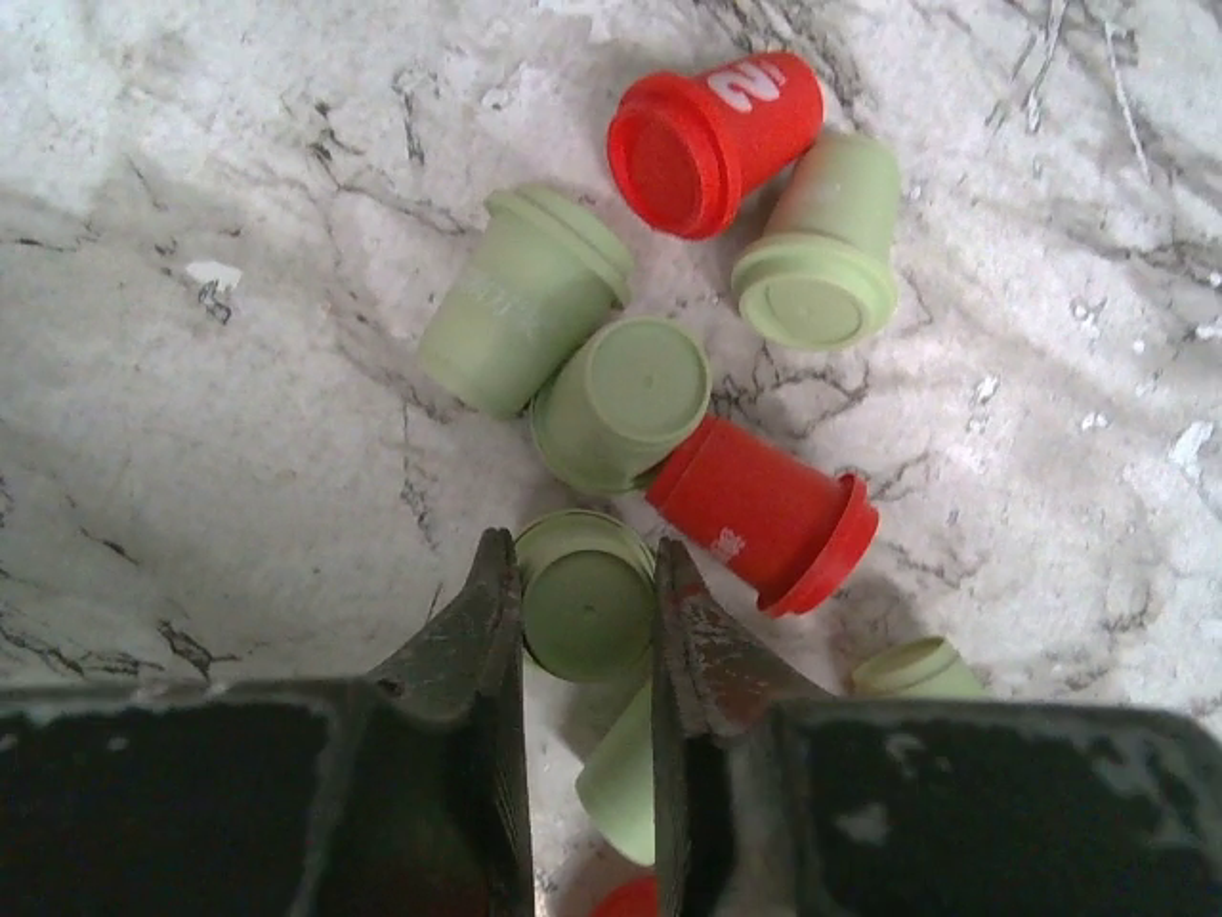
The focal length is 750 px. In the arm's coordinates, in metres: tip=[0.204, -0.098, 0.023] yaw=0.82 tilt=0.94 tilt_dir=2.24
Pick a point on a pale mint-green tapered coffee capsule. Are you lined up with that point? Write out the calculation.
Pale mint-green tapered coffee capsule: at (545, 276)
Where the gripper would land, going straight down: (579, 551)
Offset right in the picture ≈ -0.008 m
Offset up in the picture ≈ 0.053 m
Picture right, in the arm's axes = (cos(yaw), sin(yaw)) = (cos(0.82), sin(0.82)) = (0.682, 0.731)
Picture up, in the arm's axes = (-sin(yaw), cos(yaw)) = (-0.731, 0.682)
Move = offset right · picture right + offset up · picture up = -0.008 · (0.682, 0.731) + 0.053 · (-0.731, 0.682) = (-0.044, 0.030) m
New position = tip + move = (0.204, -0.098) + (-0.044, 0.030) = (0.160, -0.068) m
Distance to move = √((-0.044)² + 0.030²) = 0.053 m
Lined up (within 0.02 m)? 0.053 ≥ 0.02, so no
